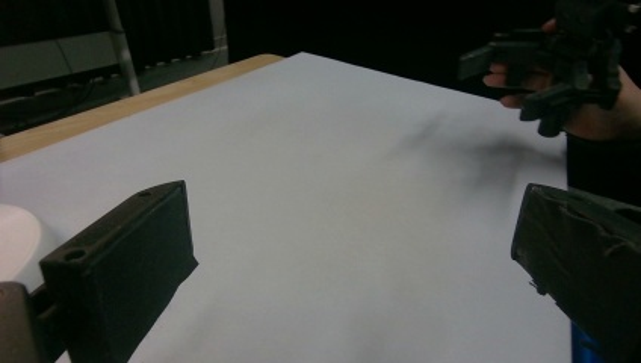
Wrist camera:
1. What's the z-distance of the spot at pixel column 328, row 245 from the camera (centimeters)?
27.2 centimeters
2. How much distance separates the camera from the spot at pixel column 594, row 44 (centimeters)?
29.8 centimeters
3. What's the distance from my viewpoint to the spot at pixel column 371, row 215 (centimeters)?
30.5 centimeters
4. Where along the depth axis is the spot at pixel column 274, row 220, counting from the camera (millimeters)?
291 millimeters
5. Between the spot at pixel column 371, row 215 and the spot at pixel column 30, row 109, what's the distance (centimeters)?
190.9 centimeters
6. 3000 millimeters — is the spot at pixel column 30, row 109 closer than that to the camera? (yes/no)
yes
